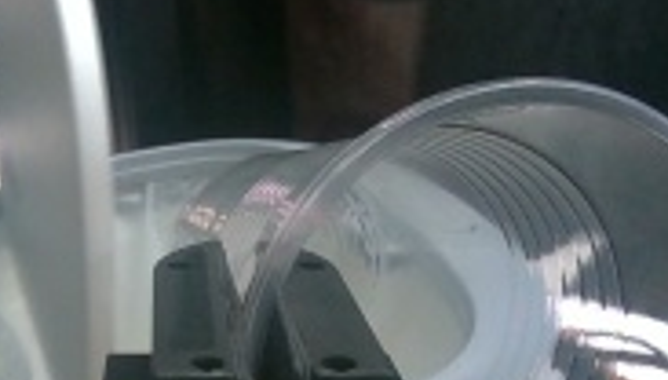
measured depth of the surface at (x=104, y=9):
152 centimeters.
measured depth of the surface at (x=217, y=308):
10 centimeters.
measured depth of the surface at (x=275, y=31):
158 centimeters.
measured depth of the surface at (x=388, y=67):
150 centimeters.
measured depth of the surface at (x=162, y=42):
160 centimeters.
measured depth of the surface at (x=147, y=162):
34 centimeters.
